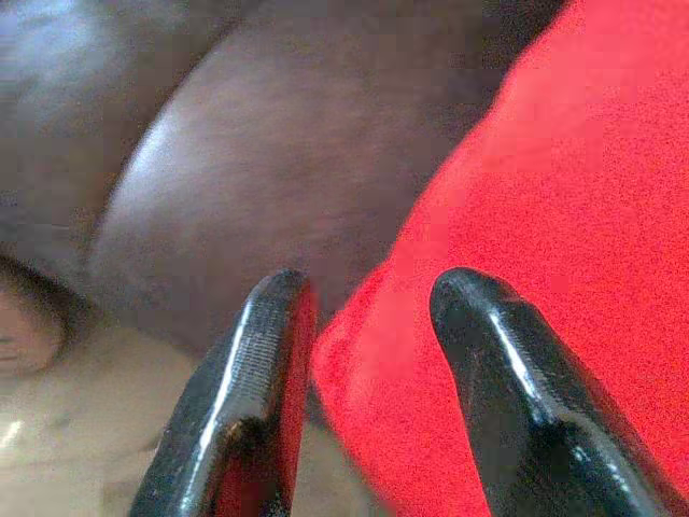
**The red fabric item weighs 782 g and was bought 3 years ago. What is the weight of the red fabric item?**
782 g

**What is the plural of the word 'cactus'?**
The plural of 'cactus' is 'cacti', though 'cactuses' is also accepted.

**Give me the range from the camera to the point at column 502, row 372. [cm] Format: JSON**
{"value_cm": 6.6}

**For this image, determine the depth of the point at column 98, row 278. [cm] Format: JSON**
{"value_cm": 40.0}

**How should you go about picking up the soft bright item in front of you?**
Pinch a fold or edge of the red fabric gently and lift it slowly so it doesn't slip or snag.

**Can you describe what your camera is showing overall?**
Your two shiny black gripper fingers reach in from the bottom, near a bright red fabric item that fills the right side. Behind it are rounded, dark brown surfaces that look like leather upholstery. At the lower left there is a pale tan surface and part of a blurry, brownish rounded thing.

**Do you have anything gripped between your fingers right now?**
No, the fingers look open.

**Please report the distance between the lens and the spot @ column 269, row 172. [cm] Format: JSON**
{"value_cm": 34.9}

